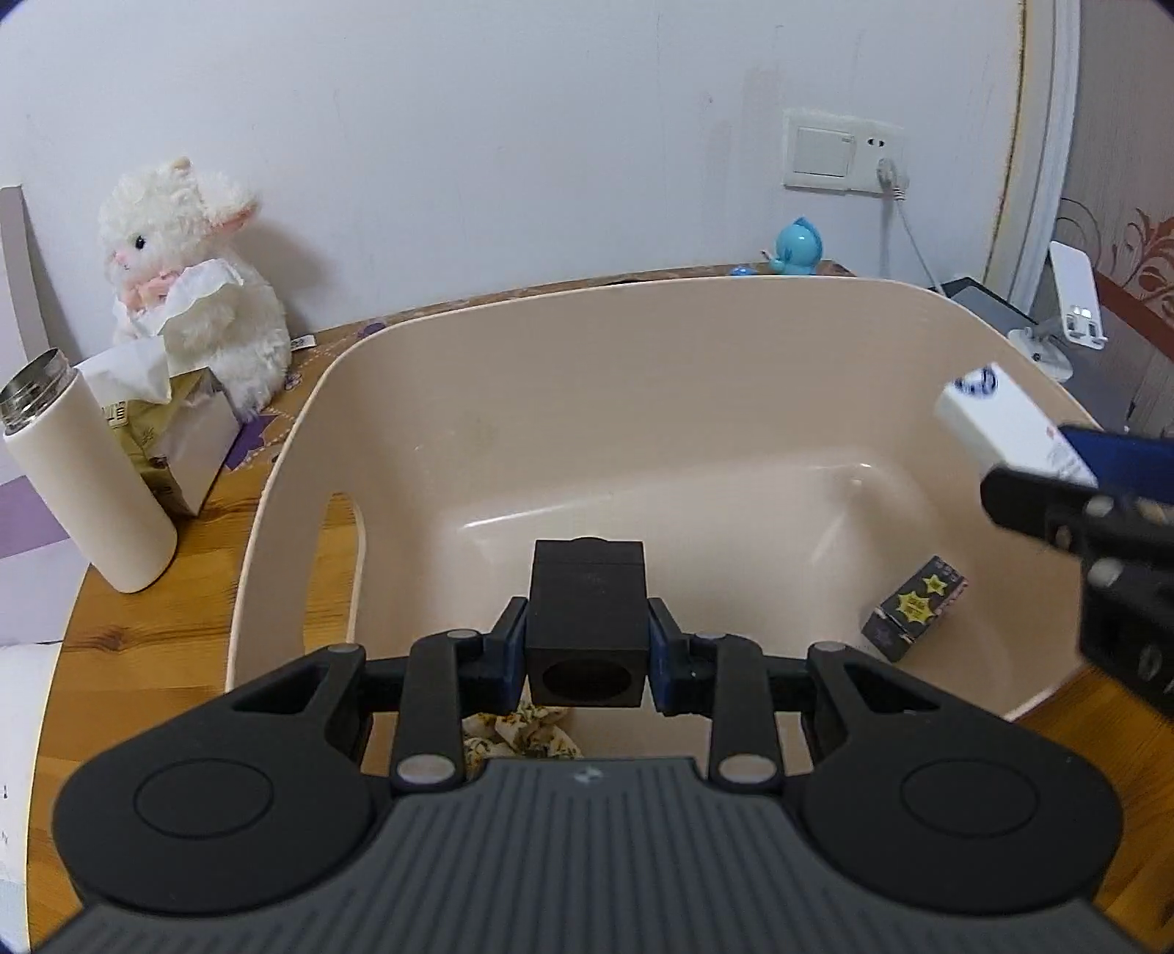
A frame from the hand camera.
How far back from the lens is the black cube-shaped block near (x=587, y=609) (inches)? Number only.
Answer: 5.3
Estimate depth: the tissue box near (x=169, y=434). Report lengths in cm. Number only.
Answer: 28.5
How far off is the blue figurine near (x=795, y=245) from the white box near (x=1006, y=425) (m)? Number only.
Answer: 0.404
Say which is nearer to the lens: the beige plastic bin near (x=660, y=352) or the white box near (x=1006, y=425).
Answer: white box
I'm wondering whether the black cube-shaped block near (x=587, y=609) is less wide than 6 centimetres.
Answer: yes
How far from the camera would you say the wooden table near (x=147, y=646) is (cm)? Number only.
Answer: 23.3
